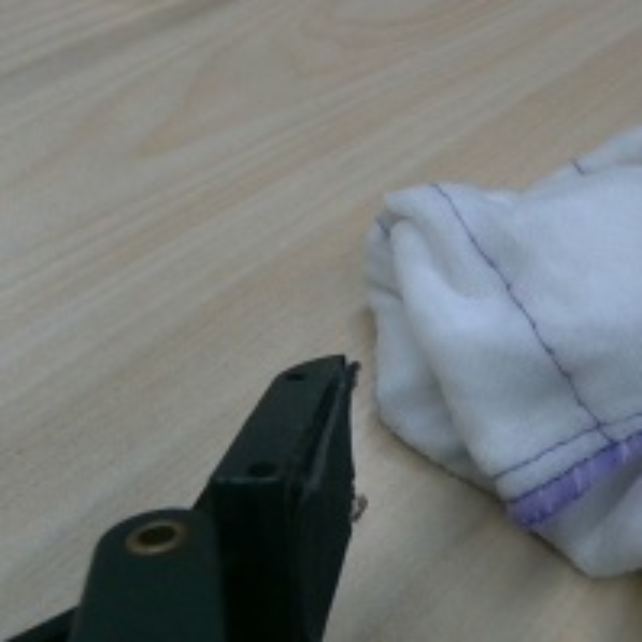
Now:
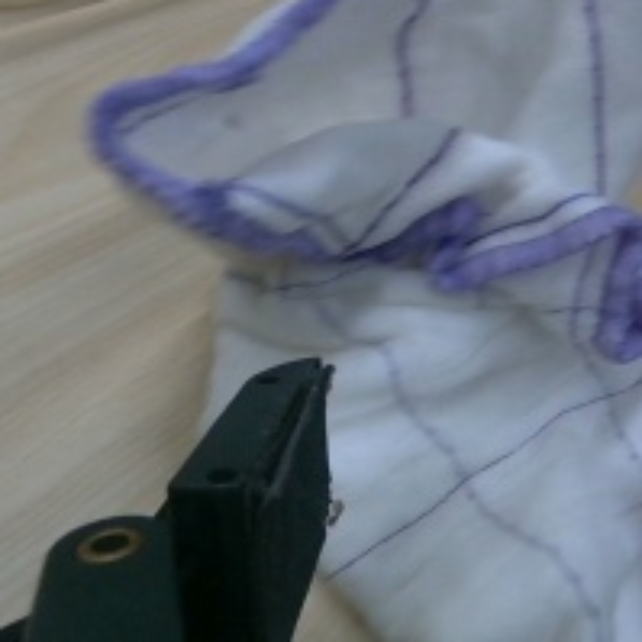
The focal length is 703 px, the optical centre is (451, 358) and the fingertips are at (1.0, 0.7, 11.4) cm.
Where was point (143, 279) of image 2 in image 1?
[313, 207]
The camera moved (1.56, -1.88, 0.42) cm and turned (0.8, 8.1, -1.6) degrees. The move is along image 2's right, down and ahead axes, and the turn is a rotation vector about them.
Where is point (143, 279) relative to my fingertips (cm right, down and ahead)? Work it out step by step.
Match in image 1: (313, 207)
Lens distortion: small
Without the rotation = (313, 207) rotated by (-0.8, -8.1, 1.6) degrees = (211, 206)
Shift in y = 206 - 279 = -73 px
Pixels from centre = 206 - 358 = -152 px
Depth = (focal length · move down - pixels from centre · move ahead) / shift = (703 · (-1.88) - (-152) · 0.42) / (-73) = (-1321.64 - (-63.84)) / (-73) = -1257.8 / (-73) = 17.2 cm
Right of the camera = (x - centre x) · depth / focal length = (143 - 451) · 17.2 / 703 = -7.5 cm
Down from the camera = (y - centre y) · depth / focal length = (279 - 358) · 17.2 / 703 = -1.9 cm
Offset = (right, down, depth) - fingertips = (-7.5, -1.9, 17.2) - (1.0, 0.7, 11.4) = (-8.5, -2.6, 5.8) cm
If I closed now, would that point be between the fingertips? no
